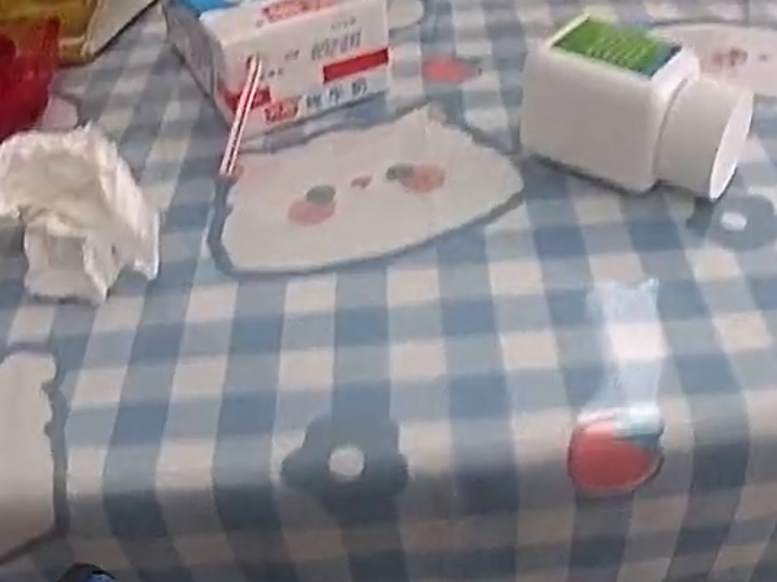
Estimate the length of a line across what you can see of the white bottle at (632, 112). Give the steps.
Real span ≈ 5.0 cm
Edges: (606, 183), (660, 40)
Span in the image = √((660 − 606)² + (183 − 40)²) = 153 px
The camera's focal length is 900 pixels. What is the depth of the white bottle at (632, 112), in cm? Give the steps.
Distance = focal length × real span / span in the image = 900 × 5.0 / 153 = 29.4 cm
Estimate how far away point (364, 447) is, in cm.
21.7
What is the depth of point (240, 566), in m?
0.228
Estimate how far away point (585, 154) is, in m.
0.286
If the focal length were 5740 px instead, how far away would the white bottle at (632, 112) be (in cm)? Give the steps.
Distance = focal length × real span / span in the image = 5740 × 5.0 / 153 = 187.6 cm
